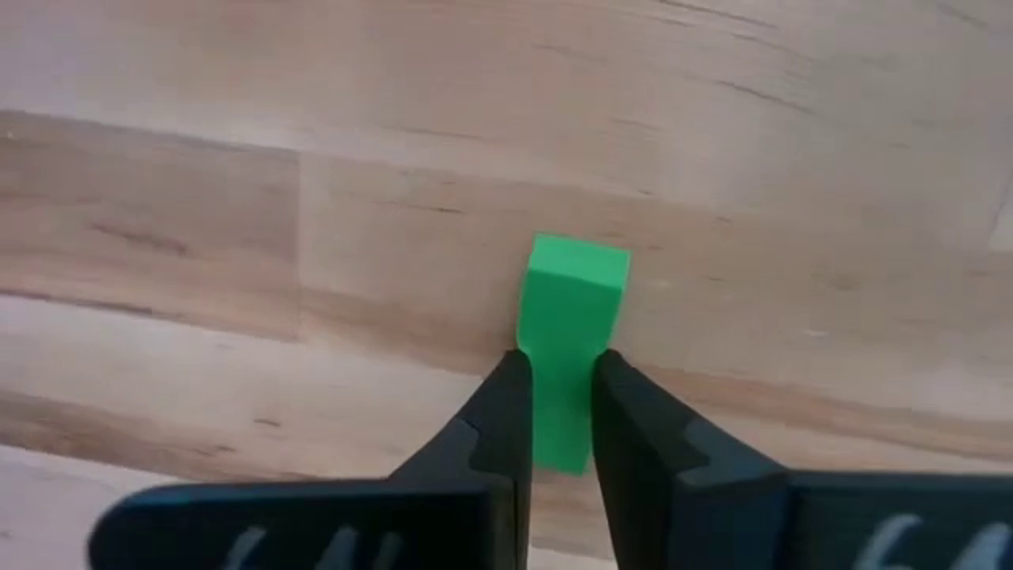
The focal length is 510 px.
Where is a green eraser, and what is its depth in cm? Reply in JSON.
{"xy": [578, 269], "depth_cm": 9.8}
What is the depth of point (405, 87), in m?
0.100
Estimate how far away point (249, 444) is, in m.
0.128
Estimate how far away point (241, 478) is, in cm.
13.2
